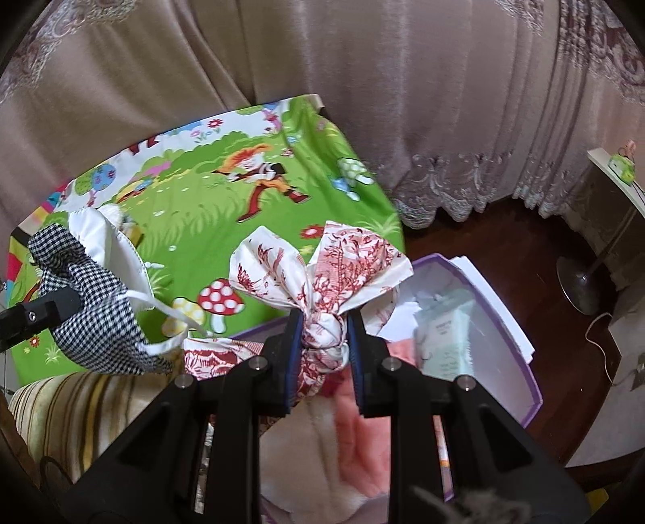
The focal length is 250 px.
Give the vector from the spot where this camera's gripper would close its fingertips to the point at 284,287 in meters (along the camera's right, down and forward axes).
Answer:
(-0.023, -0.017, 0.000)

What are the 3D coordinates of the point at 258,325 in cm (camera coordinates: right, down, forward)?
(-7.0, 7.7, 24.1)

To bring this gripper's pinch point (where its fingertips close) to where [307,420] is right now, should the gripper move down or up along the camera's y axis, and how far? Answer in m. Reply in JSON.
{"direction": "down", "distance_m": 0.132}

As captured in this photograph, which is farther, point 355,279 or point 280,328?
point 280,328

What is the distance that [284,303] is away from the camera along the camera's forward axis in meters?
0.129

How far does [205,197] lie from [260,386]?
1.370 feet

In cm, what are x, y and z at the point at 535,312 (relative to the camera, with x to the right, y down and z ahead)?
(98.6, 28.9, 83.1)

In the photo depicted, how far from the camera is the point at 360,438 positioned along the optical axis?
191 mm

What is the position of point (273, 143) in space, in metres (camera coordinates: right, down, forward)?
(-0.122, -0.249, 0.528)

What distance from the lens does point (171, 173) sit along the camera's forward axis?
19.42 inches

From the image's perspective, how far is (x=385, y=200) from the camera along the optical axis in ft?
1.170

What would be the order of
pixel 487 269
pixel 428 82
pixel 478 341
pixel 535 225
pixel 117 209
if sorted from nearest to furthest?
pixel 478 341 < pixel 117 209 < pixel 428 82 < pixel 487 269 < pixel 535 225

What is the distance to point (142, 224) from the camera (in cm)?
37.3

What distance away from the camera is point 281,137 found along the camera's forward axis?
53.5 cm

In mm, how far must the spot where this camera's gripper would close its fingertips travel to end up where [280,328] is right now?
137

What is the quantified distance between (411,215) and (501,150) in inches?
21.03

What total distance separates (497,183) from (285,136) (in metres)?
1.095

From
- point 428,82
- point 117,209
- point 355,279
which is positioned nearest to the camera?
point 355,279

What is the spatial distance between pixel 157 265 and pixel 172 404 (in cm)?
32.8

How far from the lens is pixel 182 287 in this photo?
0.920 ft

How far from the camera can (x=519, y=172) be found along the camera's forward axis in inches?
43.55

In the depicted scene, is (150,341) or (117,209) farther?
(117,209)

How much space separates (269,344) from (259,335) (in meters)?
0.167

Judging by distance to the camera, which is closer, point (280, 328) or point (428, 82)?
point (280, 328)

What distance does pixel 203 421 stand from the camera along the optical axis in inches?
2.31

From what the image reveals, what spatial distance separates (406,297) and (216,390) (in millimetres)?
334

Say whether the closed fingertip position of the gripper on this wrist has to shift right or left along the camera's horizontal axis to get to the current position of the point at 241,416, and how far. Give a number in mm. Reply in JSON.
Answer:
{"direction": "left", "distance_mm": 24}
